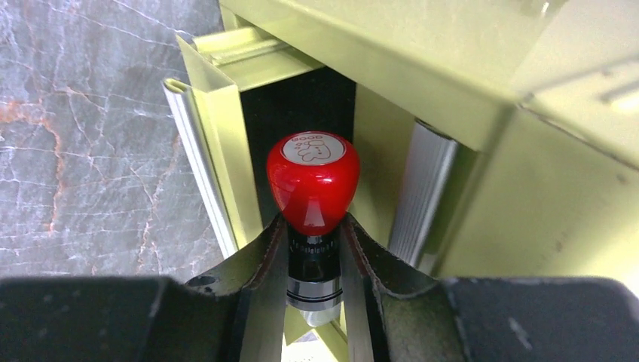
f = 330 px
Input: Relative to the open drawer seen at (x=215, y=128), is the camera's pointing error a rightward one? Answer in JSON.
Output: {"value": "yes"}
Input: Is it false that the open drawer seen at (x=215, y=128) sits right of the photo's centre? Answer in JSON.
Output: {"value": "yes"}
